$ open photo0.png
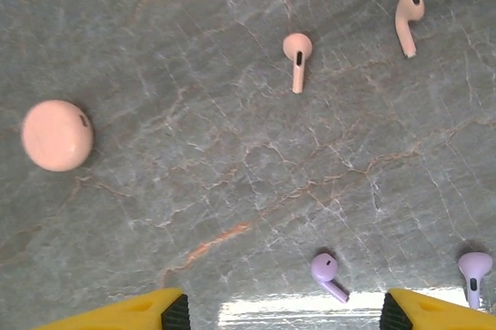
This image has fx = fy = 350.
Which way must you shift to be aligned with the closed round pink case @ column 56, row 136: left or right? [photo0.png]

Left, no doubt.

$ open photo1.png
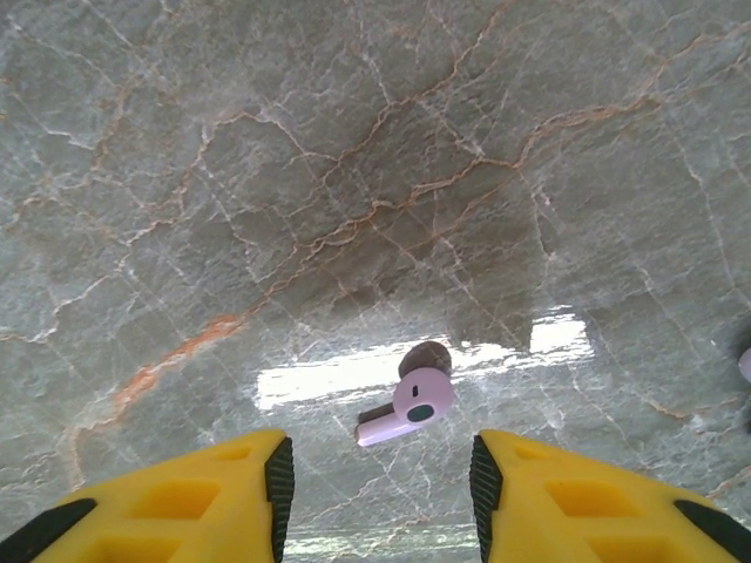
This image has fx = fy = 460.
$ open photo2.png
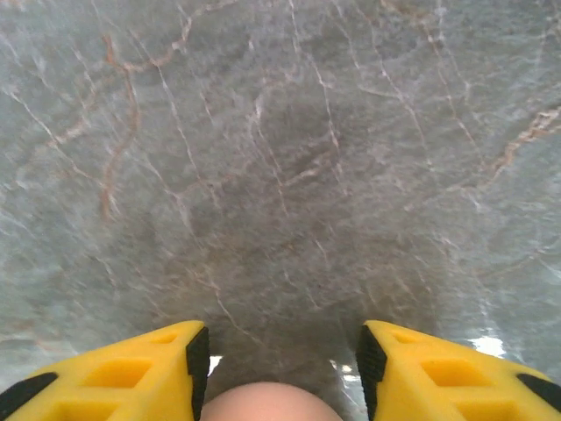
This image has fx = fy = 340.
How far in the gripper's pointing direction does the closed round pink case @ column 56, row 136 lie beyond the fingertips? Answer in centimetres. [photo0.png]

15.0 centimetres along the approach axis.

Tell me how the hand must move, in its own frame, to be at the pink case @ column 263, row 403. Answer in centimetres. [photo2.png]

Head 0.5 centimetres to the left, 0.8 centimetres down and 1.4 centimetres back.

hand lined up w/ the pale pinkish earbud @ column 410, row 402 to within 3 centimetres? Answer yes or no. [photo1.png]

yes

